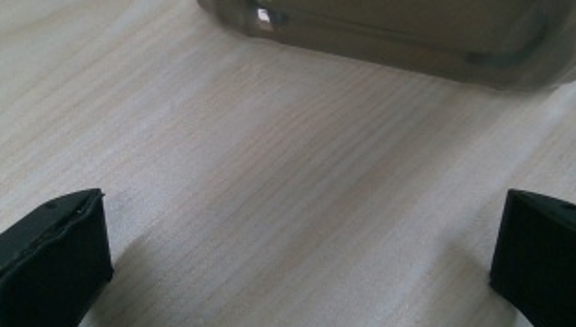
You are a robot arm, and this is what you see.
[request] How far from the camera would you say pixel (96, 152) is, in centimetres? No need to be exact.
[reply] About 11 centimetres.
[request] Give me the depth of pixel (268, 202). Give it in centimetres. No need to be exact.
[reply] About 11 centimetres.
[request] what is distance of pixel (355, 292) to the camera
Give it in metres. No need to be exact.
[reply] About 0.10 metres.
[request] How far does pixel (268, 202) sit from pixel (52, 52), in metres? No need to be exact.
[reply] About 0.09 metres.
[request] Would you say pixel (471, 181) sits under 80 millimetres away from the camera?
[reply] No.
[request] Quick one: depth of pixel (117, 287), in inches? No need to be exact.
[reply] About 4 inches.
